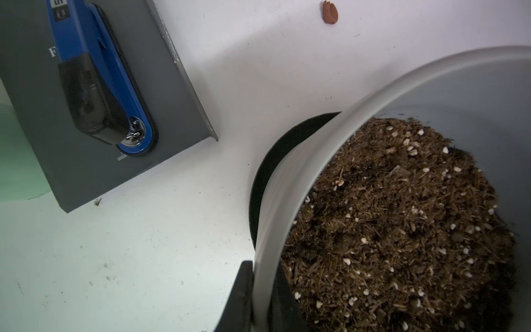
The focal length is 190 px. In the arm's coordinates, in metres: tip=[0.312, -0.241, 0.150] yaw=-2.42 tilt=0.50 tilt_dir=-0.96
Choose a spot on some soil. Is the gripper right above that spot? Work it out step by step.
Soil: pixel (397, 255)
Spot straight below the gripper: (255, 210)
Gap right in the picture: about 0.095 m
Gap up in the picture: about -0.009 m
Picture right, in the arm's axes = (cos(yaw), sin(yaw)) = (cos(-2.42), sin(-2.42)) = (-0.751, -0.661)
Picture up, in the arm's axes = (-sin(yaw), cos(yaw)) = (0.661, -0.751)
Move = gap right * picture right + gap up * picture up = 0.095 * (-0.751, -0.661) + (-0.009) * (0.661, -0.751) = (-0.077, -0.056) m
New position = tip + move = (0.312, -0.241) + (-0.077, -0.056) = (0.235, -0.297) m
Length of the move = sqrt((-0.077)^2 + (-0.056)^2) = 0.095 m
Lined up (within 0.02 m)? 0.095 >= 0.02, so no
